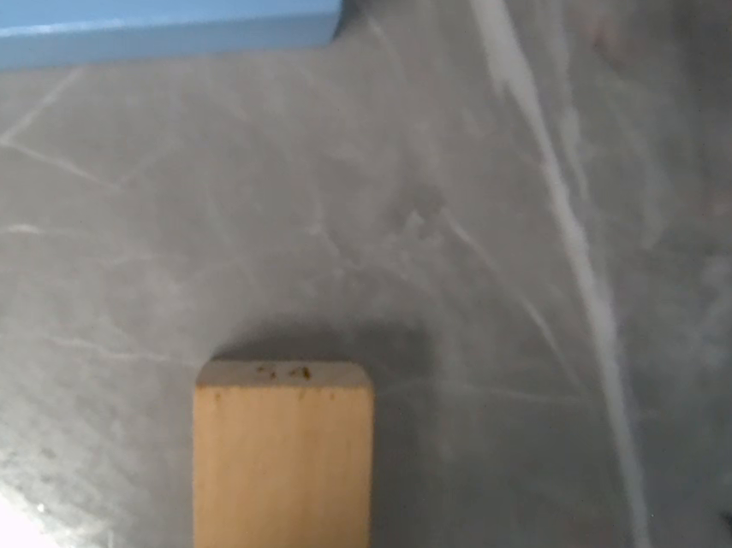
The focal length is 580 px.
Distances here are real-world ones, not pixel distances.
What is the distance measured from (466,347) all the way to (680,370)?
0.04m

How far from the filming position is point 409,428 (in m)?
0.10

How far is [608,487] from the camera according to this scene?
10.5 centimetres

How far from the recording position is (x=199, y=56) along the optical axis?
84mm

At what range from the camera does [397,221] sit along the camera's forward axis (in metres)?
0.09

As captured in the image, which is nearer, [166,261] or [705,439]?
[166,261]

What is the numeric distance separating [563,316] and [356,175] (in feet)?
0.13

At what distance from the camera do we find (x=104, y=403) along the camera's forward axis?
84 mm

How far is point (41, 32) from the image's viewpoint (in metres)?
0.07

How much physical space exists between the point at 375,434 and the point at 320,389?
0.02m

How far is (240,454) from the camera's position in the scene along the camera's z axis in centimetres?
7.2

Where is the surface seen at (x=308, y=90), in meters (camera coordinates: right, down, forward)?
(-0.009, -0.026, 0.088)

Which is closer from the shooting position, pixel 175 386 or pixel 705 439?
pixel 175 386

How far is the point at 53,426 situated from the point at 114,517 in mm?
17

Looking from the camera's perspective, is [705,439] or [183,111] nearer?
[183,111]

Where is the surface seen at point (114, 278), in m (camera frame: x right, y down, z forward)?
(-0.039, 0.000, 0.083)

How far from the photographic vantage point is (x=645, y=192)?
102 millimetres

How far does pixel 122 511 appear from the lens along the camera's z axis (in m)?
0.09

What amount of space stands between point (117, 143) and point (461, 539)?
0.268 ft

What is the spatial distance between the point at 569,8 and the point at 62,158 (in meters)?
0.08

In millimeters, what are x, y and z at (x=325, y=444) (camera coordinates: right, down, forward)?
(-6, 21, 75)
